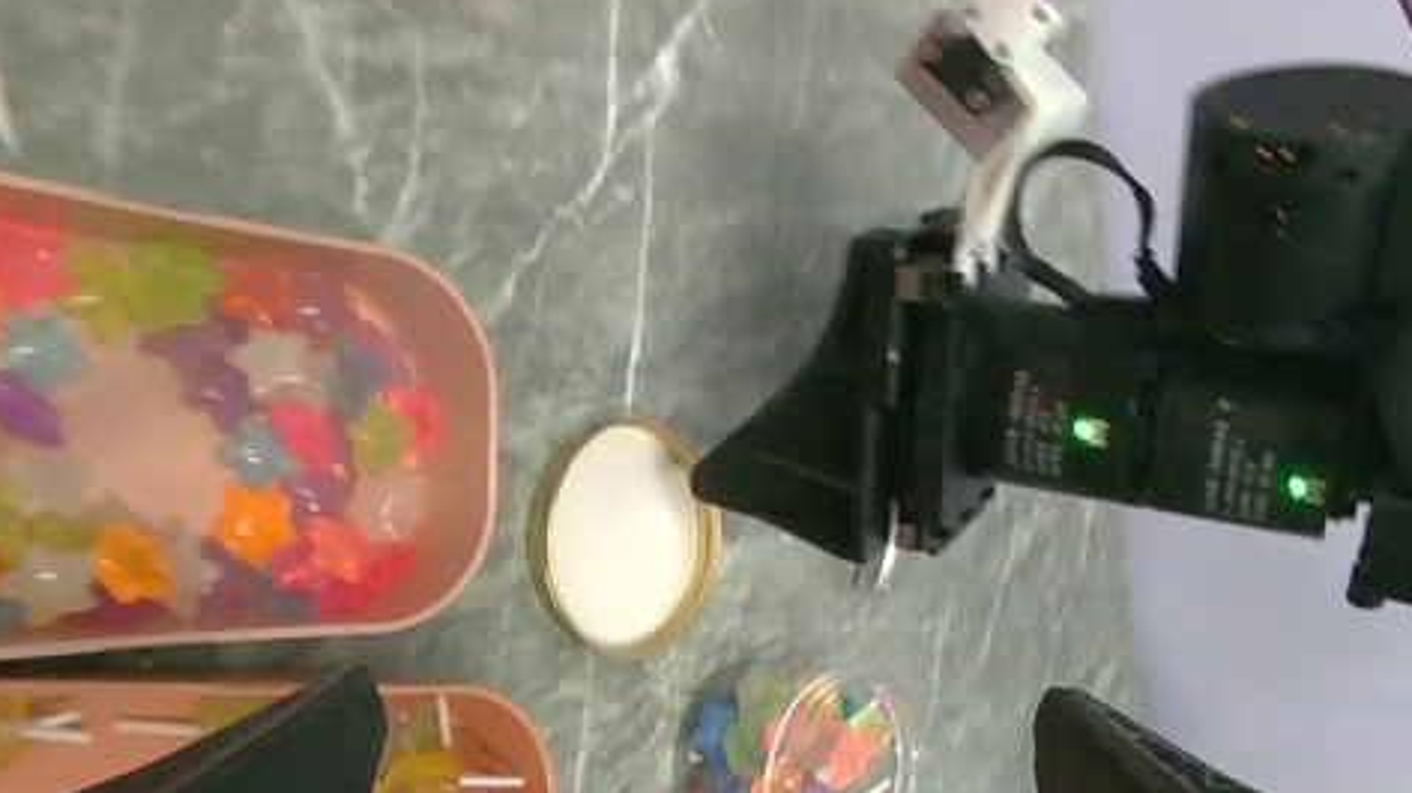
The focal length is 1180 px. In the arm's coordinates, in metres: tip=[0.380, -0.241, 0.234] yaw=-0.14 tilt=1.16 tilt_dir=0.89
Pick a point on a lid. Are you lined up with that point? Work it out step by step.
Lid: pixel (626, 546)
Where the gripper would land if it went straight down: (125, 648)
Error right in the image ≈ 0.186 m
Error up in the image ≈ 0.031 m
Image right, in the arm's axes = (cos(yaw), sin(yaw)) = (cos(-0.14), sin(-0.14)) = (0.990, -0.140)
Image up, in the arm's axes = (-sin(yaw), cos(yaw)) = (0.140, 0.990)
Move = error right · image right + error up · image up = 0.186 · (0.990, -0.140) + 0.031 · (0.140, 0.990) = (0.188, 0.005) m
New position = tip + move = (0.380, -0.241) + (0.188, 0.005) = (0.568, -0.236) m
Length of the move = √(0.188² + 0.005²) = 0.188 m
Lined up (within 0.02 m)? 0.188 ≥ 0.02, so no
